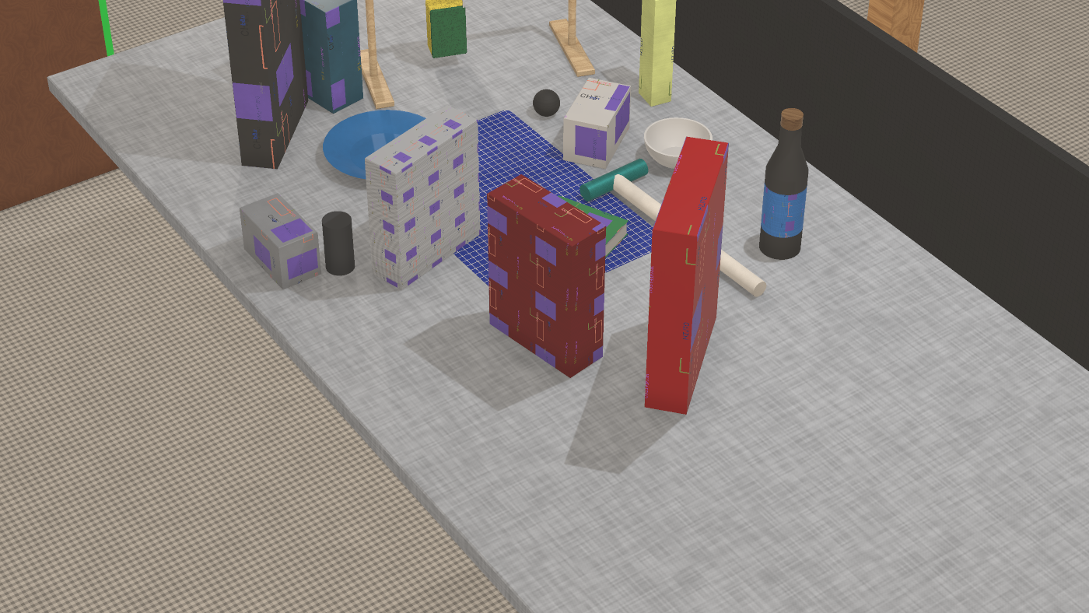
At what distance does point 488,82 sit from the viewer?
3.291 metres

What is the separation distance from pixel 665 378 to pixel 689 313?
0.118m

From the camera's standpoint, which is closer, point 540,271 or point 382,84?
point 540,271

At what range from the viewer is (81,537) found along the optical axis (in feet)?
12.024

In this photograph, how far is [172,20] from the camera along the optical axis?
4999mm

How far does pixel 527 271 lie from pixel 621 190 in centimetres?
38.7

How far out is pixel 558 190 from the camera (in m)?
3.066

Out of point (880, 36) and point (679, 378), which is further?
point (880, 36)

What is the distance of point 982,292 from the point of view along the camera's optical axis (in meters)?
2.885

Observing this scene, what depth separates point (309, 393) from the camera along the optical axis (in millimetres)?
3960

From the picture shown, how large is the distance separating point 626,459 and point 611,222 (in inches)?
18.36

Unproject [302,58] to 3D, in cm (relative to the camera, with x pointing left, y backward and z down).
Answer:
(37.5, -318.8, -38.5)

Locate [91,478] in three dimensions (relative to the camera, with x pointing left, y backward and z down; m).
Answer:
(0.834, -3.780, 0.316)

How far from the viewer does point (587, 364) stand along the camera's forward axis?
2.757 metres

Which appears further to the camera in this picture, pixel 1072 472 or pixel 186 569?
pixel 186 569

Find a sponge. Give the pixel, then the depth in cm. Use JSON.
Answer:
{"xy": [446, 27], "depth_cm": 326.8}

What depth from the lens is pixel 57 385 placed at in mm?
3976

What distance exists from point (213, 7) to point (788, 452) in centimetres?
281.7
